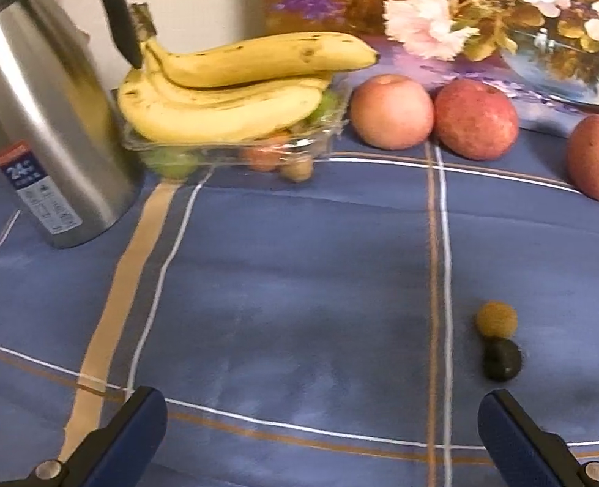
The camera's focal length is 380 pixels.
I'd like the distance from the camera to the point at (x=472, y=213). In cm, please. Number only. 27.0
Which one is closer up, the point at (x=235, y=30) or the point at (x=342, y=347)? point at (x=342, y=347)
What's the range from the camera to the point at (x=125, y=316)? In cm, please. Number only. 24.7
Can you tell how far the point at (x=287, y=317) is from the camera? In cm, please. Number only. 23.6
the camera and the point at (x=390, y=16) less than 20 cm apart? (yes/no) no
